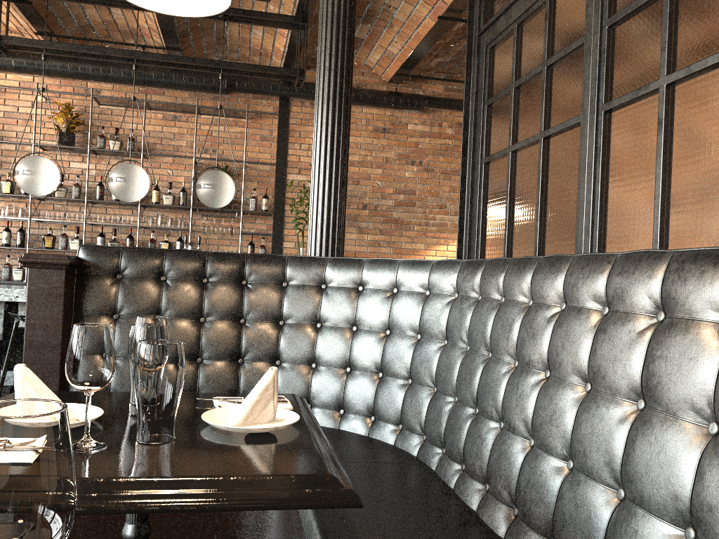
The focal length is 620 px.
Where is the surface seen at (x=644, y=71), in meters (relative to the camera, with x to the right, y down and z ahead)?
(0.92, -0.64, 2.01)

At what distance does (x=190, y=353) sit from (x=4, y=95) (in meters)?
5.95

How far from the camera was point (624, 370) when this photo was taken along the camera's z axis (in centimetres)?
124

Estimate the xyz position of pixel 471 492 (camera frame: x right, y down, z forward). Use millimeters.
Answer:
(316, 628, 1754)

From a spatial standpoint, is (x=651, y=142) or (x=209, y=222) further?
(x=209, y=222)

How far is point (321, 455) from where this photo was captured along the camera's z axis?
4.14ft

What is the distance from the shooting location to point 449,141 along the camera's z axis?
765cm

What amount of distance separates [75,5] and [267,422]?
19.9 feet

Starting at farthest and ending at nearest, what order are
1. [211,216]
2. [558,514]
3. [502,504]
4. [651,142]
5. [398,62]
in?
[211,216], [398,62], [651,142], [502,504], [558,514]

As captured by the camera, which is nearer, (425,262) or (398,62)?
(425,262)

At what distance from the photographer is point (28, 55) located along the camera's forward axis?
6.44m

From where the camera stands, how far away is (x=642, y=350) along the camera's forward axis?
1.21m

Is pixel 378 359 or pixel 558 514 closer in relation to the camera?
pixel 558 514

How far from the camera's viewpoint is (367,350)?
2554 mm

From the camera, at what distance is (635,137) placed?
2.05 meters

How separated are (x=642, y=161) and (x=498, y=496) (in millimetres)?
1153

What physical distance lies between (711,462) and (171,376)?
993 mm

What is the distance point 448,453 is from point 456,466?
72mm

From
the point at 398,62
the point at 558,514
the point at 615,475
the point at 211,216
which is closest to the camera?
the point at 615,475

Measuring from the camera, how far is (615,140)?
2.15m

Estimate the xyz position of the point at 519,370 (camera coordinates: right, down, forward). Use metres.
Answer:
(0.43, 0.27, 1.67)

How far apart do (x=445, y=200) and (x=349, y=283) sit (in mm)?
5149

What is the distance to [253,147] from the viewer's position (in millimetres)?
7576
